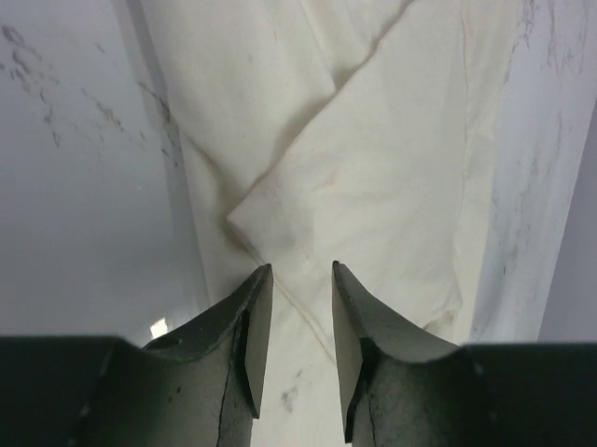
Q1. Estimate the camera's range to the spot at pixel (557,99). Tell me briefly.
A1. I'd say 0.400 m.

Q2. Estimate the camera's range to the spot at pixel (377,237). Tell me briefly.
A2. I'd say 0.203 m.

Q3. Estimate the camera's range to the spot at pixel (253,71). Tell me briefly.
A3. I'd say 0.129 m.

Q4. Estimate the camera's range to the spot at pixel (471,292). Tell me briefly.
A4. I'd say 0.335 m.

Q5. Estimate the camera's range to the spot at pixel (97,152). Tell me briefly.
A5. I'd say 0.104 m.

Q6. Estimate the camera's range to the spot at pixel (299,221). Tell me briefly.
A6. I'd say 0.159 m.

Q7. The spot at pixel (3,250) is less than 0.046 m from camera, true?
A7. no

